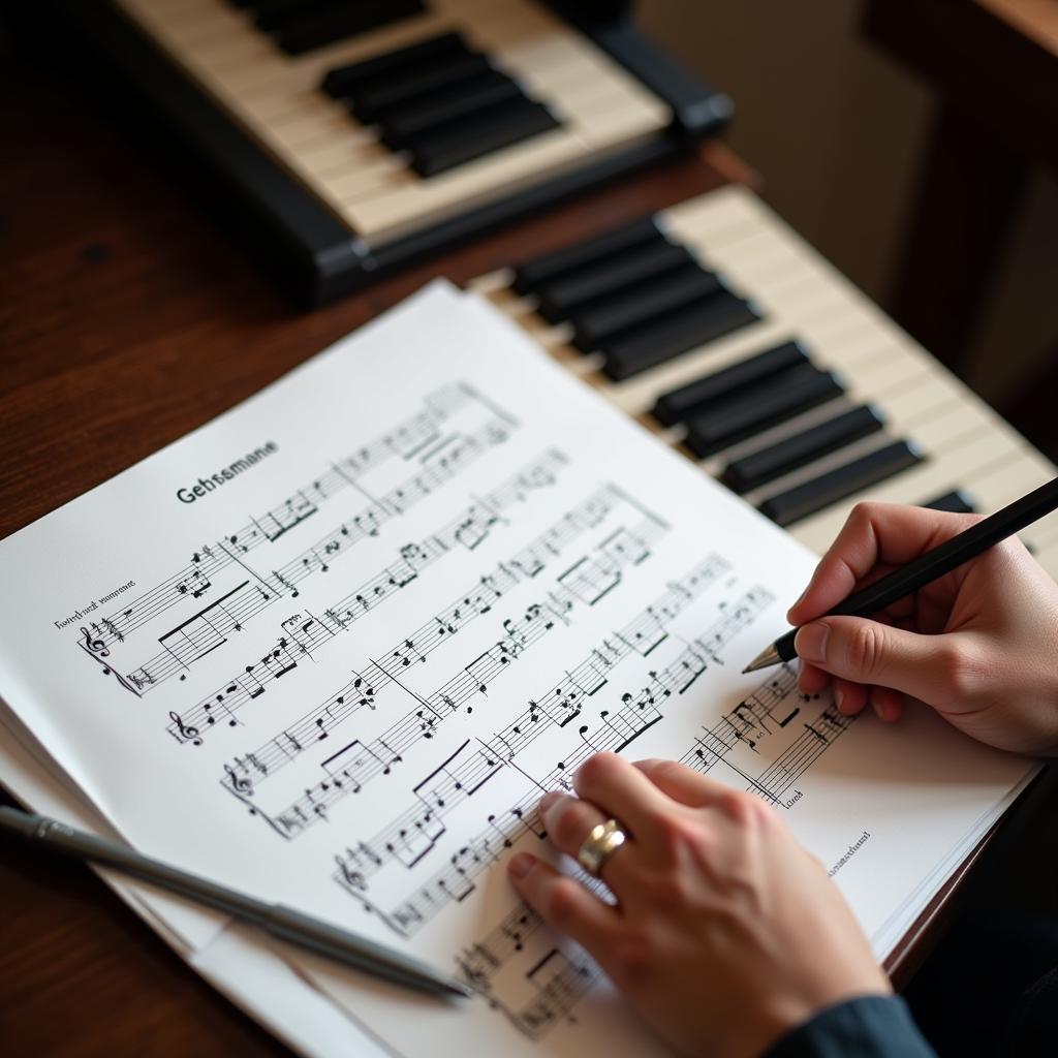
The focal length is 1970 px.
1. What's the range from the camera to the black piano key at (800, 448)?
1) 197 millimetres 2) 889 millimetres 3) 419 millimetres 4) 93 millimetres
2)
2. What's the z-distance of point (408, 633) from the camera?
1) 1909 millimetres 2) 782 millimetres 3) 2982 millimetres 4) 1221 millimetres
2)
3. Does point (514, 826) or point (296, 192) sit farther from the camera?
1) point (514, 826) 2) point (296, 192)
2)
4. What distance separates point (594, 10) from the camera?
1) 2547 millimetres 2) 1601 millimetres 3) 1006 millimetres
3)
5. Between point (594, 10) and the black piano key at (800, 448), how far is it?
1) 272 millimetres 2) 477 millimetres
1)
